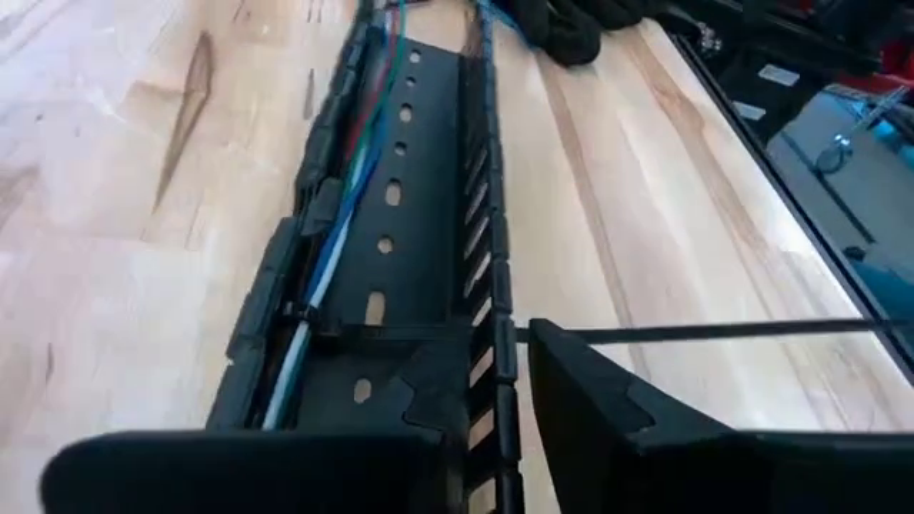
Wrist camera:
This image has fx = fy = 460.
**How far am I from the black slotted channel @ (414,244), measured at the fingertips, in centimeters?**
That's about 4.9 centimeters.

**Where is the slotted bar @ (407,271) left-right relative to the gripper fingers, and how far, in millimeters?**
For the slotted bar @ (407,271): 26 millimeters left.

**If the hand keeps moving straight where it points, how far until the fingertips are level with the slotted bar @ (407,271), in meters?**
About 0.032 meters, forward only.

